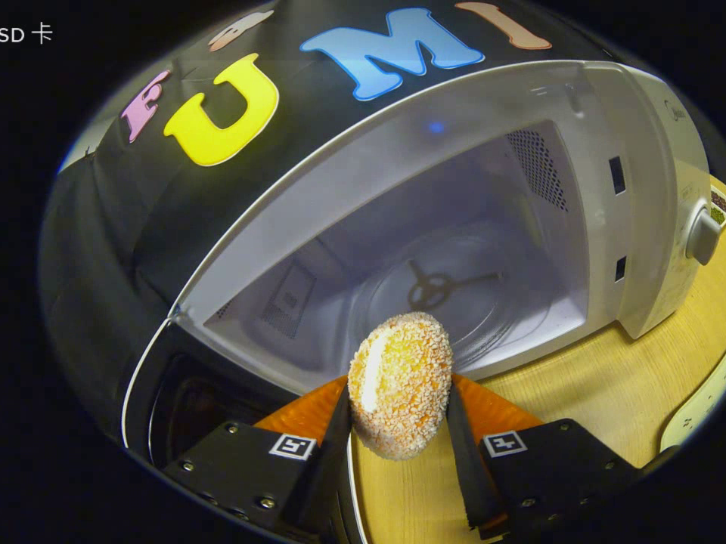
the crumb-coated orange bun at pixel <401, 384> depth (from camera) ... 10.5 cm
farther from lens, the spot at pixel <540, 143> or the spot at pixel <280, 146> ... the spot at pixel <280, 146>
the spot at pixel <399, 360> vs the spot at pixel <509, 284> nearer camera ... the spot at pixel <399, 360>
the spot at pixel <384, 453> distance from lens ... 9.3 cm
